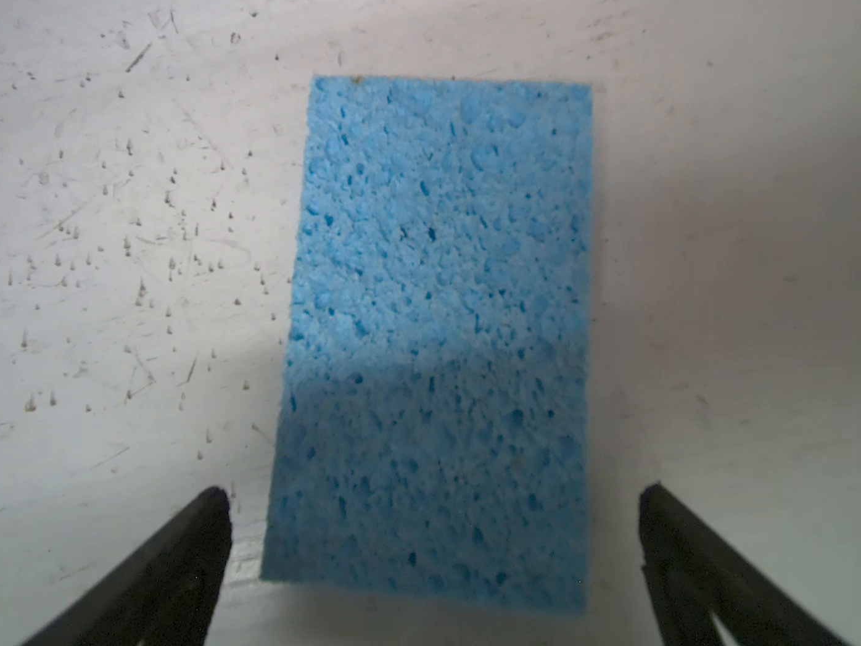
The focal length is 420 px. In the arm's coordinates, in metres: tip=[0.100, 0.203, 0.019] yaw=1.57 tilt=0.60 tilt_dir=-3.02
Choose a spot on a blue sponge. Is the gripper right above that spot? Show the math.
Blue sponge: pixel (427, 495)
Spot straight below the gripper: (431, 500)
Error right in the picture: about -0.001 m
Error up in the picture: about 0.001 m
Picture right, in the arm's axes = (cos(yaw), sin(yaw)) = (cos(1.57), sin(1.57)) = (0.001, 1.000)
Picture up, in the arm's axes = (-sin(yaw), cos(yaw)) = (-1.000, 0.001)
Move = error right * picture right + error up * picture up = -0.001 * (0.001, 1.000) + 0.001 * (-1.000, 0.001) = (-0.001, -0.001) m
New position = tip + move = (0.100, 0.203) + (-0.001, -0.001) = (0.099, 0.202) m
Length of the move = sqrt((-0.001)^2 + (-0.001)^2) = 0.001 m
Lined up (within 0.02 m)? 0.001 < 0.02, so yes
